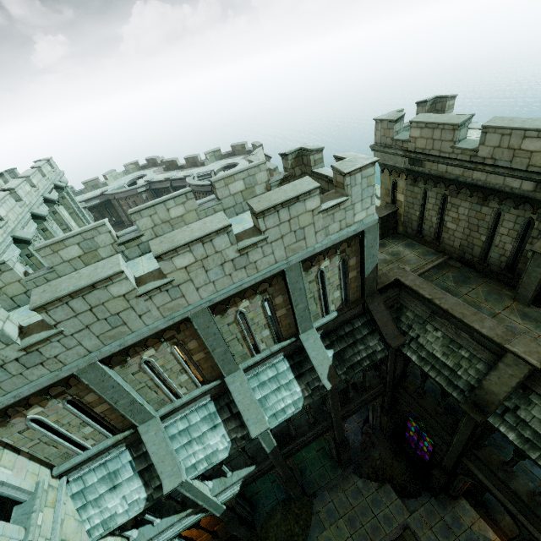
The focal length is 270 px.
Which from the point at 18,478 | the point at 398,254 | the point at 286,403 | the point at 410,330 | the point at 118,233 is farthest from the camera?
the point at 118,233

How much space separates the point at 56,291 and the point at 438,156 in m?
13.6

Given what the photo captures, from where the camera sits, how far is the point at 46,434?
791 centimetres

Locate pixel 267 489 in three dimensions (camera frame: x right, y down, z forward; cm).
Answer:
(-17, 1294, 1595)

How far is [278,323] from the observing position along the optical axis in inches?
393

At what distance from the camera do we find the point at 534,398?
27.2 feet

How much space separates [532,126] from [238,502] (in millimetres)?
19374

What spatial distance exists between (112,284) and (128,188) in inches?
1353

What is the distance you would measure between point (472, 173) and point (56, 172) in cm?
2836

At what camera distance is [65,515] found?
27.9 ft

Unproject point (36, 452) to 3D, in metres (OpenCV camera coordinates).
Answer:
(-7.02, 5.47, 8.12)

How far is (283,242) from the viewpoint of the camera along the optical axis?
26.5ft

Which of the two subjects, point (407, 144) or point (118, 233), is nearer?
point (407, 144)

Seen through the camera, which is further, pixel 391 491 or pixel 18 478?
pixel 391 491

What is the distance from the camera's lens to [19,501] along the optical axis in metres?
7.62

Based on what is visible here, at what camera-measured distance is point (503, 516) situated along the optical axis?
13570mm

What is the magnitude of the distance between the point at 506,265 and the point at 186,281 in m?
12.2

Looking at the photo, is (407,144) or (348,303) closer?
(348,303)

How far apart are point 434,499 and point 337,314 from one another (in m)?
12.2

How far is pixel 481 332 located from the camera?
9180 millimetres

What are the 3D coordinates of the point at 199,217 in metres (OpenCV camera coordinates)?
(-2.65, -1.98, 10.14)

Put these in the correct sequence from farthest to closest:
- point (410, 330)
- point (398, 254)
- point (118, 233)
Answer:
point (118, 233) > point (398, 254) > point (410, 330)

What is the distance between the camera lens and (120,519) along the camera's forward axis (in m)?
9.18
